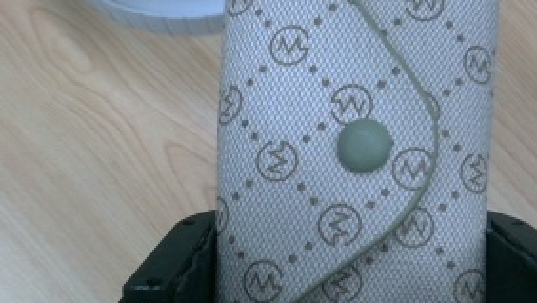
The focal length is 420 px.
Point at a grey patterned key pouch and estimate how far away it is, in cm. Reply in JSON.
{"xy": [355, 86], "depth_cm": 7.3}
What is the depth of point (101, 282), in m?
0.190
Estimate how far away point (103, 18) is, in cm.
20.4
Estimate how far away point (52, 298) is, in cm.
18.9
